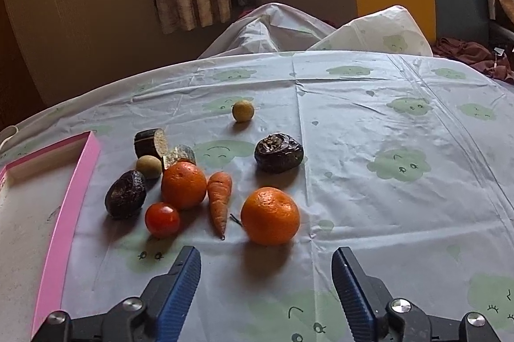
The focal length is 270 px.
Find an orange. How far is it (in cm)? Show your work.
Position in the image: (268, 214)
Opposite edges: (241, 216), (299, 216)
Span in pixels = 299 - 241 = 58 px
Actual span ≈ 3.9 cm
Distance = focal length · actual span / span in pixels = 270 · 3.9 / 58 = 18.2 cm
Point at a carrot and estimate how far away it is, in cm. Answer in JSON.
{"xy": [219, 182], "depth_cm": 21.9}
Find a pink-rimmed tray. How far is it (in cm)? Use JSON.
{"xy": [39, 241], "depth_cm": 20.7}
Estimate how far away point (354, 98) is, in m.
0.324
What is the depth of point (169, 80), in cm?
43.4
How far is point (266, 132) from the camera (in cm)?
29.3
